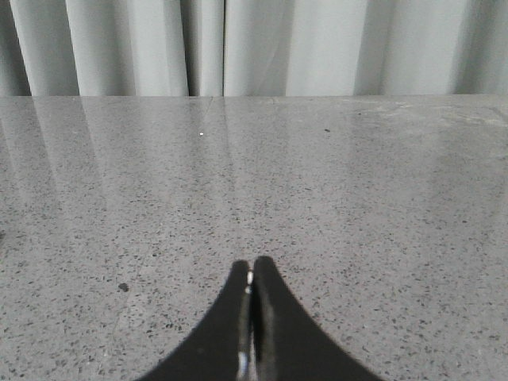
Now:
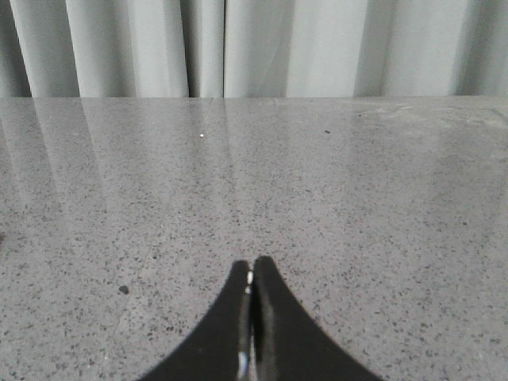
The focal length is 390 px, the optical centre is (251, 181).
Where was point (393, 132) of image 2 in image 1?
[392, 130]
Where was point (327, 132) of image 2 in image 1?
[327, 130]
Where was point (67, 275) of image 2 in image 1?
[67, 272]
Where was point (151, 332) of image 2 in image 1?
[150, 329]
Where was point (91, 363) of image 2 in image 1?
[91, 359]
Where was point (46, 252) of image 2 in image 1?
[45, 249]
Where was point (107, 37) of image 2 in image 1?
[107, 36]
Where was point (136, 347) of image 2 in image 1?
[135, 344]
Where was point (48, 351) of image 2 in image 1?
[47, 348]
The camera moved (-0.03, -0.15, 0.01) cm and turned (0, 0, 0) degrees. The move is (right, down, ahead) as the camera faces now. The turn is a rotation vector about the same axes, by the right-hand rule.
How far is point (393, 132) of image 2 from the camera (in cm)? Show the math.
Match in image 1: (392, 130)
Lens distortion: small
Without the rotation = (392, 130) rotated by (0, 0, 0) degrees = (392, 130)
Shift in y = 130 - 132 = -2 px, too small to triangulate
Depth ≈ 50.4 cm
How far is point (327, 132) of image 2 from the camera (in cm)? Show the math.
Match in image 1: (327, 130)
Lens distortion: small
Without the rotation = (327, 130) rotated by (0, 0, 0) degrees = (327, 130)
Shift in y = 130 - 132 = -2 px, too small to triangulate
Depth ≈ 50.5 cm
